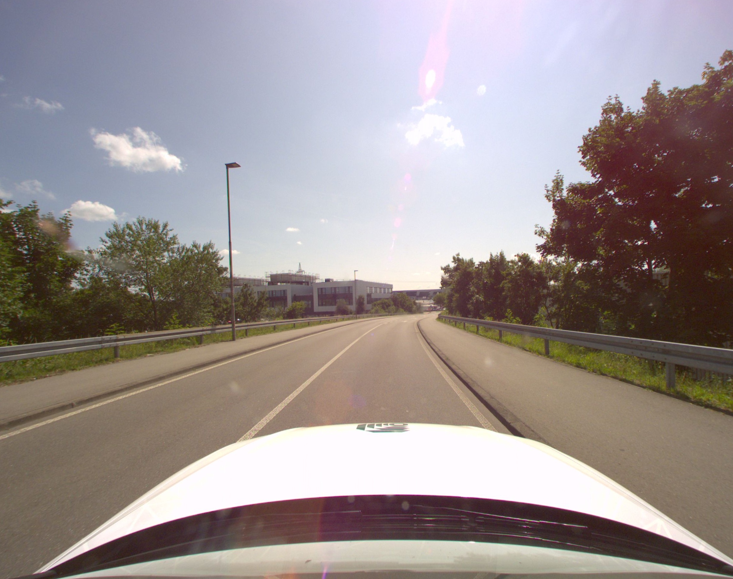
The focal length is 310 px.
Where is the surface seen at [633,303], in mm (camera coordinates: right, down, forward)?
(9995, 542, 11357)

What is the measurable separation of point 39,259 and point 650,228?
23.6 metres

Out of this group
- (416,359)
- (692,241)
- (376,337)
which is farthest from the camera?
(376,337)

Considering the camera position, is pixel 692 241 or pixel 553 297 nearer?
pixel 692 241

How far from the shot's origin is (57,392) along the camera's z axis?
5.80 metres

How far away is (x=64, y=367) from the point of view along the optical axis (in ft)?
25.3

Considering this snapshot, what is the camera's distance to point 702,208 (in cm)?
1034

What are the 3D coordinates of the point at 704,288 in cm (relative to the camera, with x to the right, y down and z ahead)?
(1136, -4, 1015)

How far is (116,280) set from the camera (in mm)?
14824

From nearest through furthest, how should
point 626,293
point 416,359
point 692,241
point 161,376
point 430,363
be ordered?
point 161,376 < point 430,363 < point 416,359 < point 692,241 < point 626,293

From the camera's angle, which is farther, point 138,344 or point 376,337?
point 376,337

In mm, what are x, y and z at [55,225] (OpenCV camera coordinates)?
(-11889, -2388, 12682)

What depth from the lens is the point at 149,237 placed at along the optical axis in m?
15.8

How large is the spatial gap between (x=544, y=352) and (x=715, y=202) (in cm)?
804

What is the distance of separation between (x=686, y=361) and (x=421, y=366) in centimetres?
502

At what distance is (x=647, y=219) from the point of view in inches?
456

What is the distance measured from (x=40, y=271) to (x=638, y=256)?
70.5 feet

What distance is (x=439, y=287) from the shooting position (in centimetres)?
5176

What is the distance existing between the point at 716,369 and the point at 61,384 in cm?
1079

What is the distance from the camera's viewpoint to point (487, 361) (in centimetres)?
780

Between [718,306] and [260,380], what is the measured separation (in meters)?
14.1

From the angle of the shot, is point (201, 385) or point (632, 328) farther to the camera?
point (632, 328)

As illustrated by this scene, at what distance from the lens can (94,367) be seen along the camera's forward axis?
8.21m
